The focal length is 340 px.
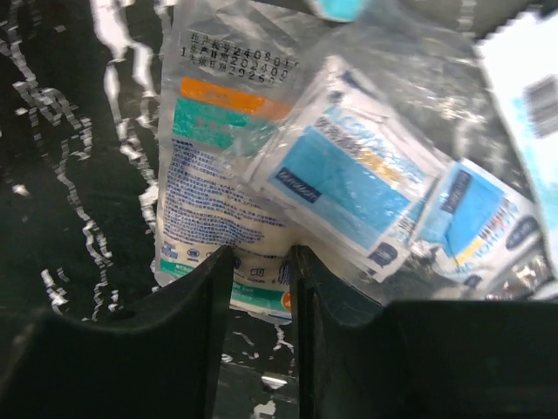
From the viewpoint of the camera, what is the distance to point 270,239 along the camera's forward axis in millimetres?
143

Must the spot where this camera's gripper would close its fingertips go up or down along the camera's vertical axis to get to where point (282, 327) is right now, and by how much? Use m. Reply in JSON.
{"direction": "down", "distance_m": 0.044}

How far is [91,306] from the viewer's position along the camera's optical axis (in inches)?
8.03

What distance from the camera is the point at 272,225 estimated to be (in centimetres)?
14.0

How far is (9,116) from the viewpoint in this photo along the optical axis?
15.0cm

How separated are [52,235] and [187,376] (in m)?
0.15

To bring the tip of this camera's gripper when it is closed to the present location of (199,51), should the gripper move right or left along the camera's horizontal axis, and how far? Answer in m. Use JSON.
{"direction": "left", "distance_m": 0.020}

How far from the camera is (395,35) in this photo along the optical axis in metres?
0.11

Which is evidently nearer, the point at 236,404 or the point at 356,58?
the point at 356,58

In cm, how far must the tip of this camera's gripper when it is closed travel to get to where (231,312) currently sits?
5.3

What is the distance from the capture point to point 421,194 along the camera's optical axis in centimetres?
12.5

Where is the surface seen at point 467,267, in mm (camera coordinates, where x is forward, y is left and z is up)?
(139, -77, -22)

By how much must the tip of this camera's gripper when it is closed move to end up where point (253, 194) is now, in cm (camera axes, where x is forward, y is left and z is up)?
(-1.6, 0.2, 2.4)

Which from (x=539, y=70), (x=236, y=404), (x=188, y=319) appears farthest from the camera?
(x=236, y=404)

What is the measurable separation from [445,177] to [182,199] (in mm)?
102

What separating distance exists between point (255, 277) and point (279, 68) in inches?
3.39

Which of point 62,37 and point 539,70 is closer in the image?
point 539,70

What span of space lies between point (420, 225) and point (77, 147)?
0.489 feet

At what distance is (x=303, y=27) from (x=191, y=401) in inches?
4.38

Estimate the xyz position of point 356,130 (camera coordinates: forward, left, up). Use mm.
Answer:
(116, -26, 28)

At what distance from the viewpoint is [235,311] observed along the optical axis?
18.2 cm

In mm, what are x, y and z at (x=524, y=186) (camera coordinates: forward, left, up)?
(122, -88, 9)

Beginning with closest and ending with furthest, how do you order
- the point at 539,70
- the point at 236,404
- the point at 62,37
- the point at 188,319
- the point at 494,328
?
1. the point at 494,328
2. the point at 188,319
3. the point at 539,70
4. the point at 62,37
5. the point at 236,404

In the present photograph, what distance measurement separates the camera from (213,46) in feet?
0.39

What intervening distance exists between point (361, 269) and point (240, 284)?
5.4 cm

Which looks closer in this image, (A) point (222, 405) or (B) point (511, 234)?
(B) point (511, 234)

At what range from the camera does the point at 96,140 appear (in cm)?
14.7
